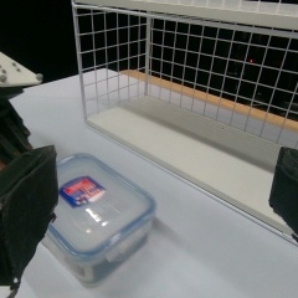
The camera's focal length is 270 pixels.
Operator: How far does the camera sit from the spot at column 40, row 35, in centimetres?
Robot: 79.7
Operator: How far would I have to move to get from the box at pixel column 98, row 210 to the spot at column 40, row 35 in a straight line, in centimetres?
Robot: 74.8
Operator: Estimate depth: the box at pixel column 98, row 210. Measure in centimetres.
Robot: 23.1
